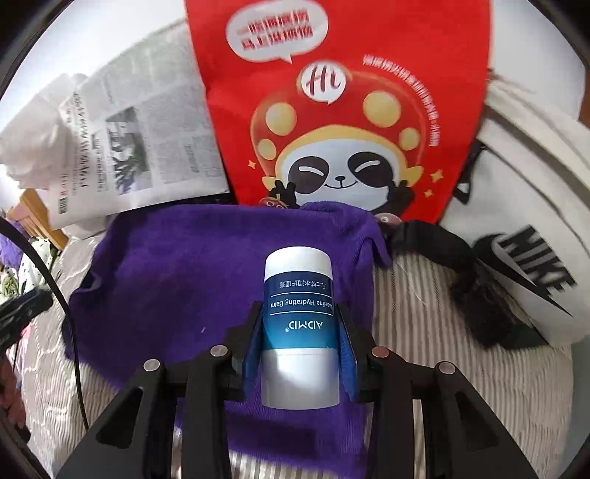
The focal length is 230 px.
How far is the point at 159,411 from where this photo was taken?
0.150ft

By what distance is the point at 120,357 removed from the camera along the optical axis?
0.16 m

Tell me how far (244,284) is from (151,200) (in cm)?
15.7

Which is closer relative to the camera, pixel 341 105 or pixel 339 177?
pixel 341 105

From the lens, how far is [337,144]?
0.549ft

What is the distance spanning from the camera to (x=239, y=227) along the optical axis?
234 mm

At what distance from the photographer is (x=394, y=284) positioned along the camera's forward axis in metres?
0.20

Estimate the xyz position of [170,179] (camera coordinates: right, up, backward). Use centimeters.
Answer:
(-14.6, 8.0, -21.8)

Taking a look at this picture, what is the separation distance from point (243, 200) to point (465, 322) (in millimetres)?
264

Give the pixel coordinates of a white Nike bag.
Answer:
[523, 221]

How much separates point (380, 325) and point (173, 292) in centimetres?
20.6

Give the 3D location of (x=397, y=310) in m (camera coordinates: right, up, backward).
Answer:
(0.089, -0.055, -0.188)

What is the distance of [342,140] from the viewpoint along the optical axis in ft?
0.54

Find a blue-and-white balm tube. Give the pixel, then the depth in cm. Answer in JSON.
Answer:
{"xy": [299, 320], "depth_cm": 9.0}

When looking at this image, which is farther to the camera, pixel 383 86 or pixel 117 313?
pixel 117 313

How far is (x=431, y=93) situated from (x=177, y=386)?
0.726 feet

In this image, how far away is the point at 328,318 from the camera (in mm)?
94

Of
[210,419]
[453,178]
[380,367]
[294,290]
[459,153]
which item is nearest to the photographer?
[210,419]

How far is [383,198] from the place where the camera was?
0.20 m
